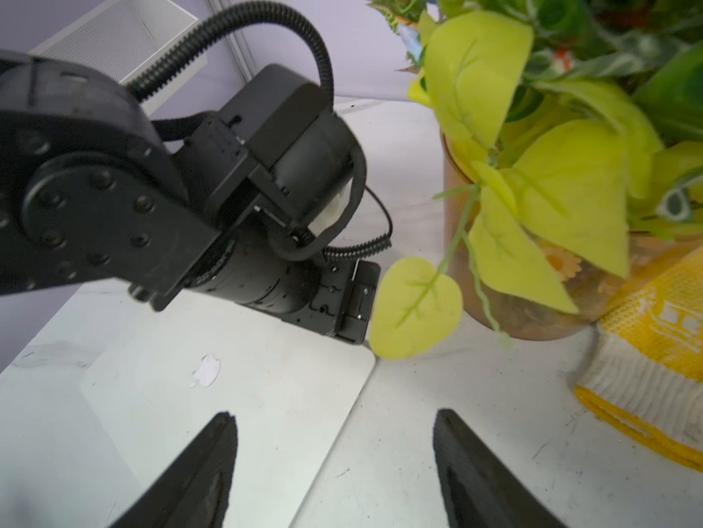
Does the end effector have to travel left to line up with the yellow glove? Return a boolean.

false

Is the yellow glove beyond where the jaws end up after a 20 centimeters advance along their pointing direction? Return a boolean.

false

